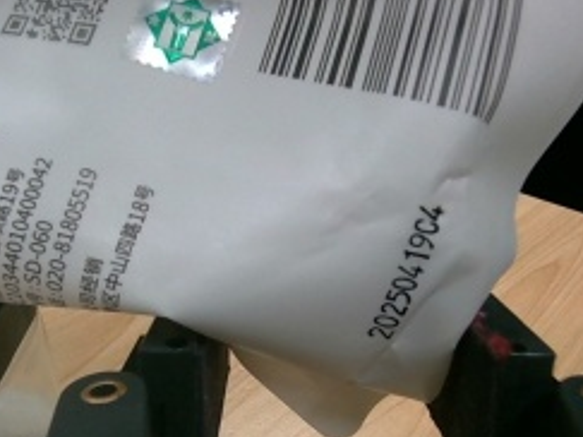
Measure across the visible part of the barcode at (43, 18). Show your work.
Physical size: about 1.1 cm
Opposite edges: (8, 18), (99, 18)
Apparent size = 99 - 8 = 91 px
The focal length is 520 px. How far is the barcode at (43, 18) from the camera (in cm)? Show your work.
Depth = focal length * physical size / apparent size = 520 * 1.1 / 91 = 6.3 cm
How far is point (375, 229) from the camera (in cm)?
6.1
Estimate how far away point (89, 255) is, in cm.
6.2
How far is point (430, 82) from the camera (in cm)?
5.9
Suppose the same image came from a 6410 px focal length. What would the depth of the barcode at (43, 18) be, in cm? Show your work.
Depth = focal length * physical size / apparent size = 6410 * 1.1 / 91 = 77.5 cm
